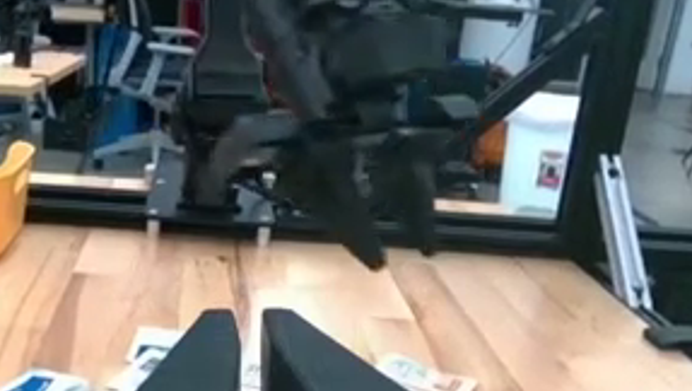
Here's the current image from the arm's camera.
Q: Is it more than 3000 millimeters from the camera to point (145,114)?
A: Yes.
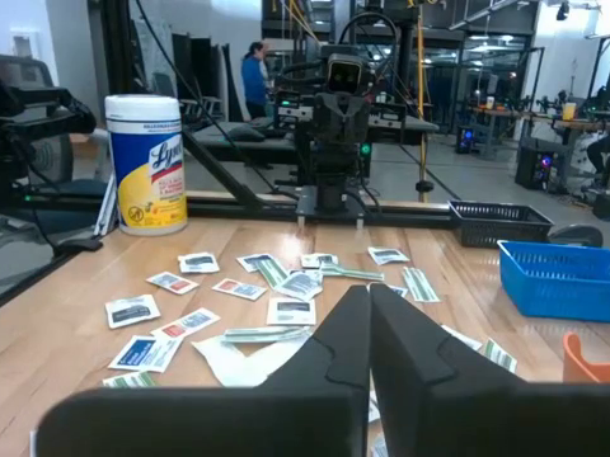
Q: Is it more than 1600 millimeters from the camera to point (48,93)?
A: No.
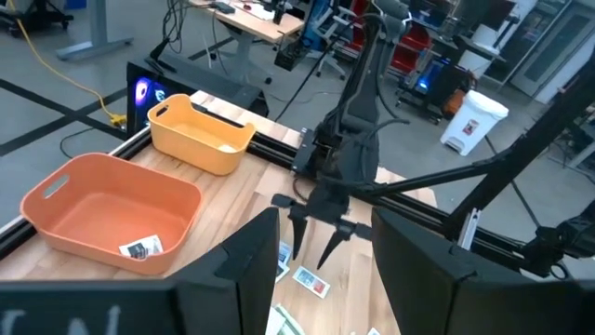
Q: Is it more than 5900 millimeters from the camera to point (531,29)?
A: No.
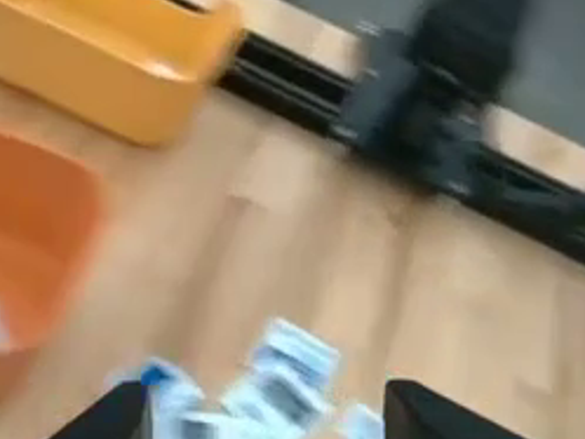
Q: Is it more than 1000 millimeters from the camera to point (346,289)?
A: No.
